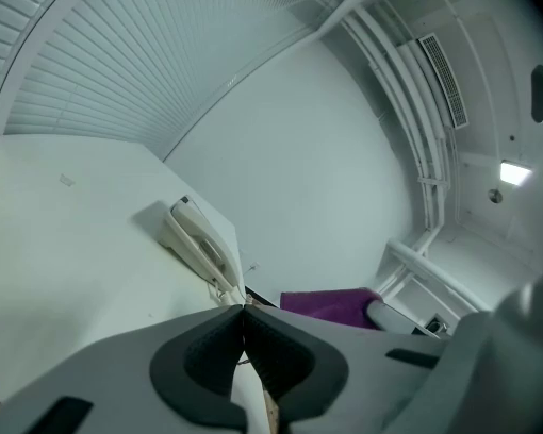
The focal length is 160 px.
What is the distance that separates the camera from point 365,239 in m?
2.15

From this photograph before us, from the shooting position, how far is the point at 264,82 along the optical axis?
1.18 m

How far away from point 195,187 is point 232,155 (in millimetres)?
431

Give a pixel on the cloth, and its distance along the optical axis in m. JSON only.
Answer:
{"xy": [329, 303], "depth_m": 0.175}

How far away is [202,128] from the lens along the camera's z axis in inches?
44.01

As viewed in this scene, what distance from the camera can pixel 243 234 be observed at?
1.65 m

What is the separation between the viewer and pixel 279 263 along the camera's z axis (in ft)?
6.21

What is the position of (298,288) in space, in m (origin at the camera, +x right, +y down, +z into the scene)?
(0.397, 0.988, 2.124)

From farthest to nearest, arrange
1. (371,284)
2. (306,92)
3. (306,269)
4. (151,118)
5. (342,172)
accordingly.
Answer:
(371,284) → (306,269) → (342,172) → (306,92) → (151,118)

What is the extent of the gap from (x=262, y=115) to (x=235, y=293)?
1.42m

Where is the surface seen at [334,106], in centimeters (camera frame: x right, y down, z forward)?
(68.1, -112.9, 148.3)

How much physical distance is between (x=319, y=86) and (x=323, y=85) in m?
0.04

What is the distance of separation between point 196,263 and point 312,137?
63.20 inches

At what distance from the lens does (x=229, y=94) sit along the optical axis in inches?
42.69

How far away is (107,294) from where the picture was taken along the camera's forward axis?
0.382 feet

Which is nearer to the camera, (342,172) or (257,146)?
(257,146)

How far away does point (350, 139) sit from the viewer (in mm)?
1642

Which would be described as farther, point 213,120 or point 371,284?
point 371,284
